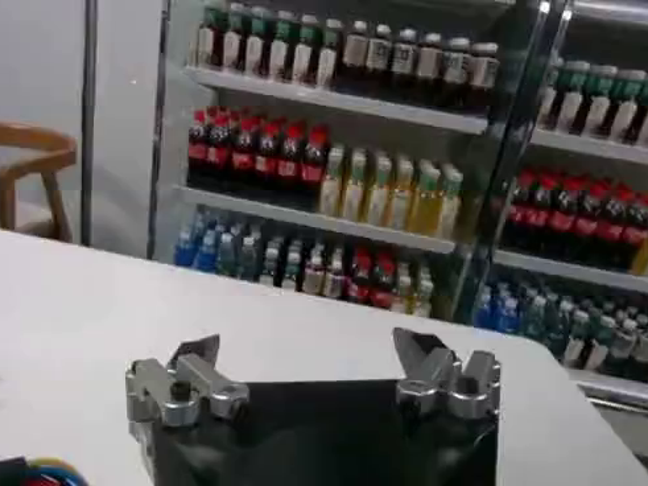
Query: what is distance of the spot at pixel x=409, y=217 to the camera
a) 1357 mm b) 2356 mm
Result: a)
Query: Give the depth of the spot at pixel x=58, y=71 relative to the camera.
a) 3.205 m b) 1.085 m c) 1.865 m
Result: c)
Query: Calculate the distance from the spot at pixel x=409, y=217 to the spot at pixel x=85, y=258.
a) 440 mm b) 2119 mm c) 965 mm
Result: c)
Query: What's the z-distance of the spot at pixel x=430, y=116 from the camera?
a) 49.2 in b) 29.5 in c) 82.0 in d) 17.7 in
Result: a)
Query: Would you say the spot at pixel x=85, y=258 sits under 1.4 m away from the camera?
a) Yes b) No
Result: a)
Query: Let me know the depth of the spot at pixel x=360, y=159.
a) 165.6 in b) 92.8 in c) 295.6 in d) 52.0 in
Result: d)
